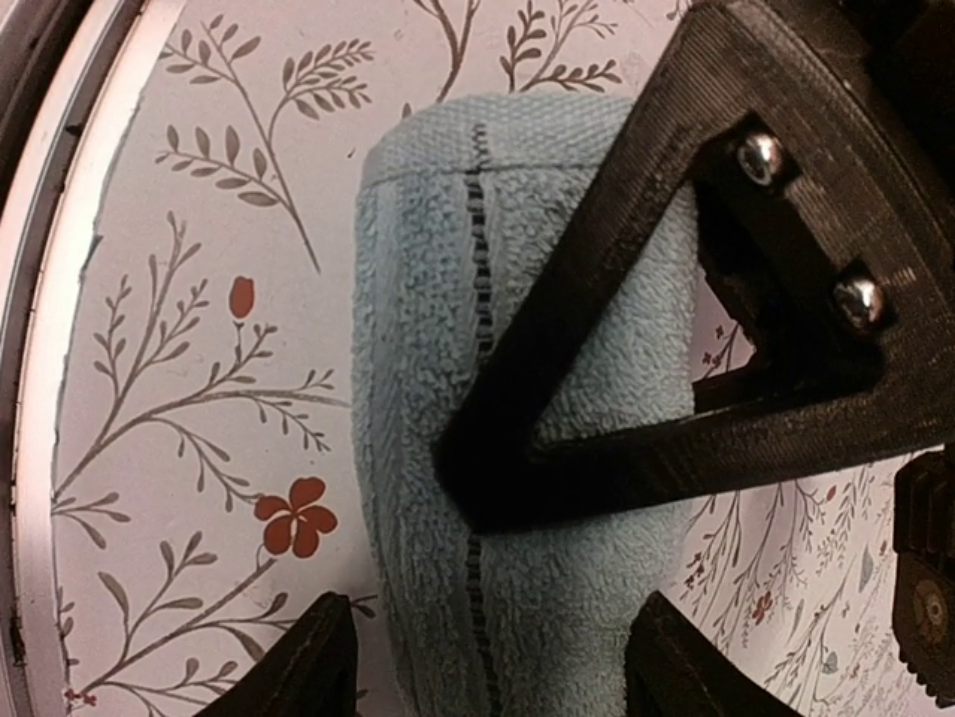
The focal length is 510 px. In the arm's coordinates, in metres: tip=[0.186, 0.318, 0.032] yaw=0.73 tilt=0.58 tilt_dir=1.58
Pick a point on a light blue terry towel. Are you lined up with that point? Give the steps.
Light blue terry towel: pixel (509, 626)
Where the gripper would land: (486, 615)
Gap right in the image ≈ -0.003 m
Gap up in the image ≈ 0.007 m, ignoring height (the point only appears below the landing spot because of the viewpoint)
Image right, in the arm's axes = (cos(yaw), sin(yaw)) = (cos(0.73), sin(0.73)) = (0.745, 0.667)
Image up, in the arm's axes = (-sin(yaw), cos(yaw)) = (-0.667, 0.745)
Move = gap right × image right + gap up × image up = -0.003 × (0.745, 0.667) + 0.007 × (-0.667, 0.745) = (-0.007, 0.003) m
New position = tip + move = (0.186, 0.318) + (-0.007, 0.003) = (0.179, 0.321) m
Distance to move = √((-0.007)² + 0.003²) = 0.008 m
Lined up (within 0.02 m)? 0.008 < 0.02, so yes
